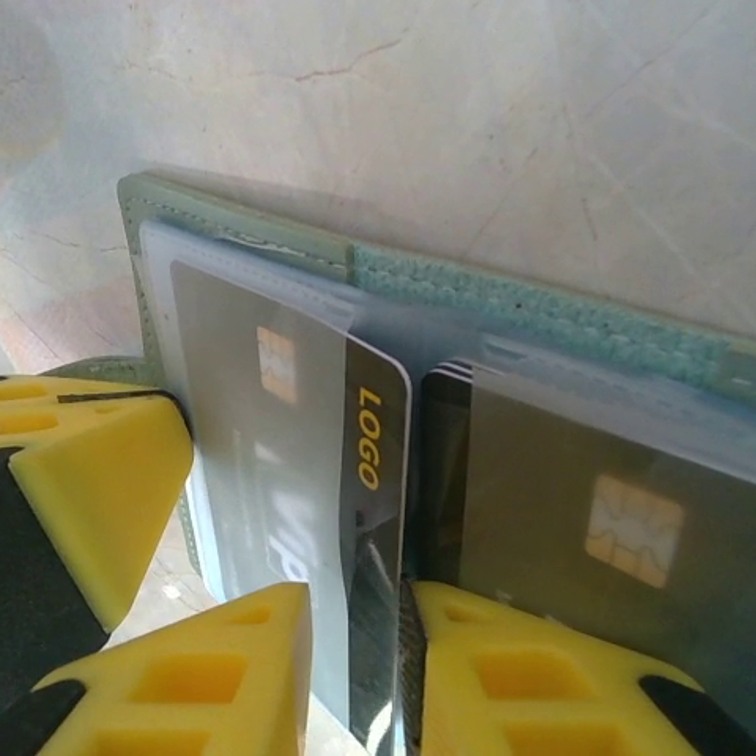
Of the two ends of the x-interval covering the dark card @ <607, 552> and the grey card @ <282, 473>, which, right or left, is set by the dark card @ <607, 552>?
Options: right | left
right
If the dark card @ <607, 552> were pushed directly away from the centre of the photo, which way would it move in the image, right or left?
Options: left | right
right
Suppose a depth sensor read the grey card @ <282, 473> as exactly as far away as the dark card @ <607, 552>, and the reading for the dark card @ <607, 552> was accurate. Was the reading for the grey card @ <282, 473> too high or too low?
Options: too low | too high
too low
